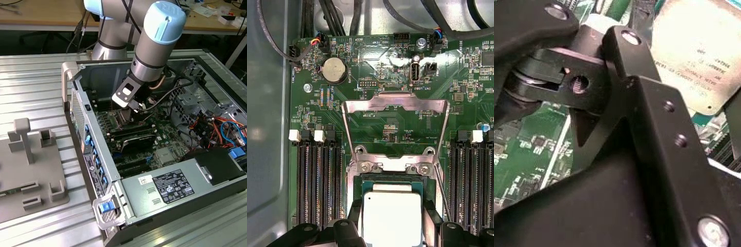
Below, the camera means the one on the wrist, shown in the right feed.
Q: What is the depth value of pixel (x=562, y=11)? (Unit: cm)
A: About 11 cm from the camera.
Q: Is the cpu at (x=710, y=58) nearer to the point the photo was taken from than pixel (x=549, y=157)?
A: yes
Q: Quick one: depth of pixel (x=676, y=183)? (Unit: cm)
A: Pixel (x=676, y=183) sits about 7 cm away.
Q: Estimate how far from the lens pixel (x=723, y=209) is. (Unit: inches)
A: Roughly 3 in.
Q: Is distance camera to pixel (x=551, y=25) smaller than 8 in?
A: yes
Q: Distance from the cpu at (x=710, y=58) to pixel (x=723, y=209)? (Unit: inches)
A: Just about 3 in.
